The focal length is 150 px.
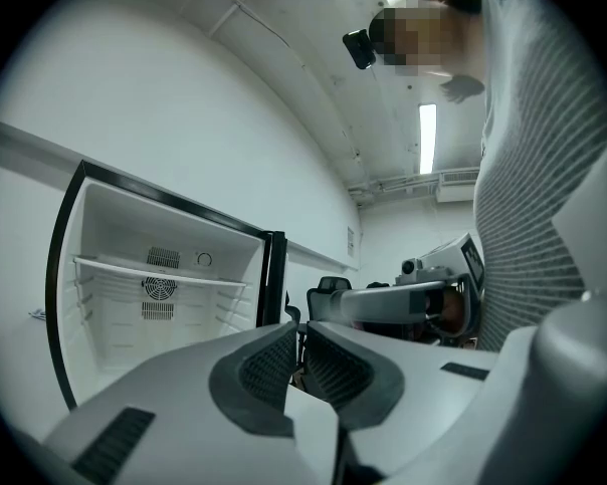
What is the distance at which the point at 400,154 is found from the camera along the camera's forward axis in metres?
1.97

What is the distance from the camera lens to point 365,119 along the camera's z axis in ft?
5.22

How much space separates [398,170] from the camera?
227.2cm

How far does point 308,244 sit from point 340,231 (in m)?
0.93

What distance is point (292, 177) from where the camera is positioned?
1504 millimetres

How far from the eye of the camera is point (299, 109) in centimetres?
154.8

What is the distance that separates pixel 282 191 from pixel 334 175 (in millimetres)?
1415

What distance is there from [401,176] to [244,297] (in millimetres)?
3086

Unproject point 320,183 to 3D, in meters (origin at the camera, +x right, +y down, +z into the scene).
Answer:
(0.223, -0.801, 1.966)

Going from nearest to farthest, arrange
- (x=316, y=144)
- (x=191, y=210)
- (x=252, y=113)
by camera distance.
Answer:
(x=191, y=210) → (x=252, y=113) → (x=316, y=144)

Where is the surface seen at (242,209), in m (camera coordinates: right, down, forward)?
(-0.428, -0.236, 1.018)

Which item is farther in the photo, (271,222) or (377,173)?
(377,173)

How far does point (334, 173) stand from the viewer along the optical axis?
2.41 meters

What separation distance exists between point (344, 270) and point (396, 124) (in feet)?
7.77

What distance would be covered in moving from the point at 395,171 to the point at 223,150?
8.723 feet

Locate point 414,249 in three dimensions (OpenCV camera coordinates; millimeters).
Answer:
(2165, 127, 2582)

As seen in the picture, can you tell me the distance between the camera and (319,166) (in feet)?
6.55

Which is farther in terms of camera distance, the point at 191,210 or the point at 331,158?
the point at 331,158

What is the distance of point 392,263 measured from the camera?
108.60 inches

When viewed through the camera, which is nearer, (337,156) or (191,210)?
(191,210)

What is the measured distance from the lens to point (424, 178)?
223.8 cm

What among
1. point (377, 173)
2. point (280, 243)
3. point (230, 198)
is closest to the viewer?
point (280, 243)

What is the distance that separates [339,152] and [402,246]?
2.14m
